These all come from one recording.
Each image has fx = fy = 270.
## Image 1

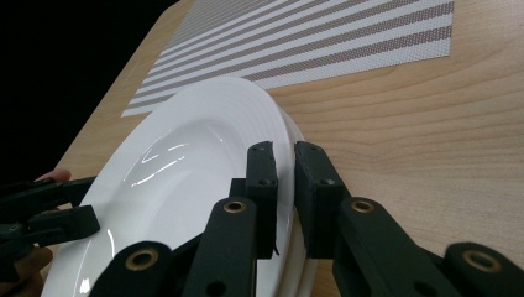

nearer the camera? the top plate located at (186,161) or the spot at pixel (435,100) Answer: The spot at pixel (435,100).
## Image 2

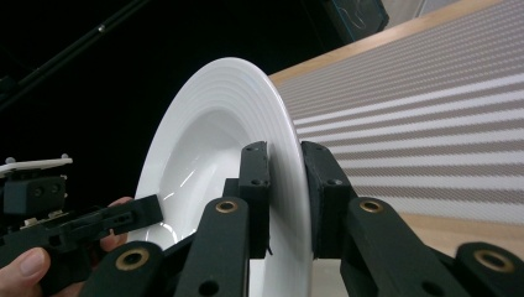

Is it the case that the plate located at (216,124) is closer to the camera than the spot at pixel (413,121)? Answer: Yes.
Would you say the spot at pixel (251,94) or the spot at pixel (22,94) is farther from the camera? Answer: The spot at pixel (22,94).
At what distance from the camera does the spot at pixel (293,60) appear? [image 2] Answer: Around 1461 mm.
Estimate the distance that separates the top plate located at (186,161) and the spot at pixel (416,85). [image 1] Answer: Around 169 mm.
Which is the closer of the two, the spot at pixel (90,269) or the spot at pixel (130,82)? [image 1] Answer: The spot at pixel (90,269).
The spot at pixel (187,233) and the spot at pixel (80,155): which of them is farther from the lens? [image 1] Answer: The spot at pixel (80,155).
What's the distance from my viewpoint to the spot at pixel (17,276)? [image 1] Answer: Around 195 mm.
